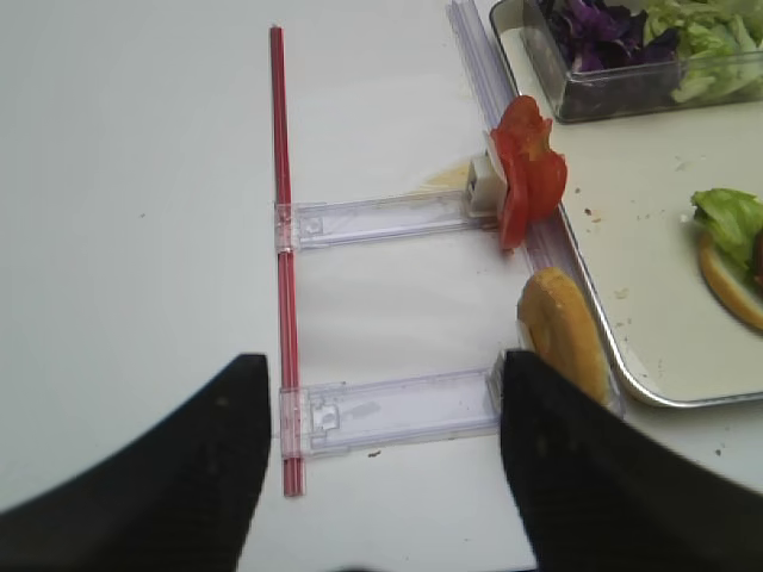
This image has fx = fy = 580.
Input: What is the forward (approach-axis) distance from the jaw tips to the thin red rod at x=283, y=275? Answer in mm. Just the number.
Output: 252
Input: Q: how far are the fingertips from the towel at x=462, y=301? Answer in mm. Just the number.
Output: No towel visible
